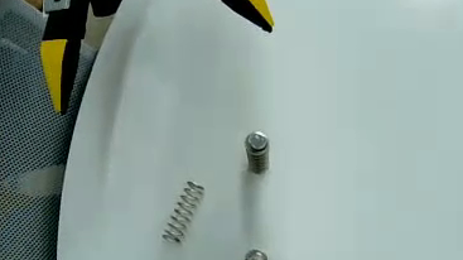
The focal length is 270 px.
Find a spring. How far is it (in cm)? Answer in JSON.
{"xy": [191, 198], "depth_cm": 21.7}
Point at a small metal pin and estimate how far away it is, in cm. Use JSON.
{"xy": [255, 141], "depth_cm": 16.9}
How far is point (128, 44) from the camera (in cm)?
27.5
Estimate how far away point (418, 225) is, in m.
0.20
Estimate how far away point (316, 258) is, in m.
0.20
